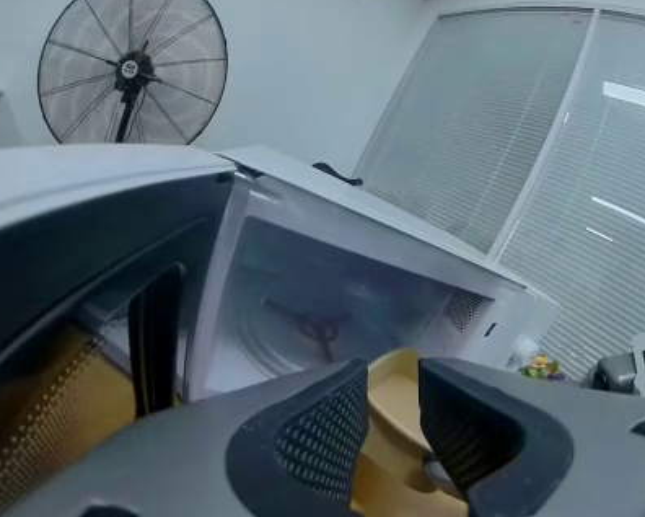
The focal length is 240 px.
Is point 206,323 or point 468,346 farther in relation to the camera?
point 468,346

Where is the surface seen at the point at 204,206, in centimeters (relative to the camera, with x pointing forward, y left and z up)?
(11.3, 5.5, 2.3)

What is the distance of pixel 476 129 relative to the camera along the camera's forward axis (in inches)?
36.08

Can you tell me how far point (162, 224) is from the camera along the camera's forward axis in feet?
0.275

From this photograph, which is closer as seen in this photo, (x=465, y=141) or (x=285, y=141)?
(x=465, y=141)

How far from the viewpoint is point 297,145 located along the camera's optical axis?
4.827 feet

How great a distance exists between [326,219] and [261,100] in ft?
4.925

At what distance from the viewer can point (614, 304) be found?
43.1 centimetres

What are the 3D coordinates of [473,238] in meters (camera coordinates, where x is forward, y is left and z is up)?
(0.896, -0.624, 0.077)

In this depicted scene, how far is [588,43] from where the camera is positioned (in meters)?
0.425

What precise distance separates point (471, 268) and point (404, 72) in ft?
5.801

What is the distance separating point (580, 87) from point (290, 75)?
59.72 inches

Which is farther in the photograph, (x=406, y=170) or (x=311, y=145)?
(x=311, y=145)

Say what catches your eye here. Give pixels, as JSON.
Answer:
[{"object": "standing fan", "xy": [132, 59]}]

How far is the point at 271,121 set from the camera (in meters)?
1.381

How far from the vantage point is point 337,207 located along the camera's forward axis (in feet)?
0.554

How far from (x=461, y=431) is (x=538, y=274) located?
93.7 cm

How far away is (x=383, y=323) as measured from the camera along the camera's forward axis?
0.430m
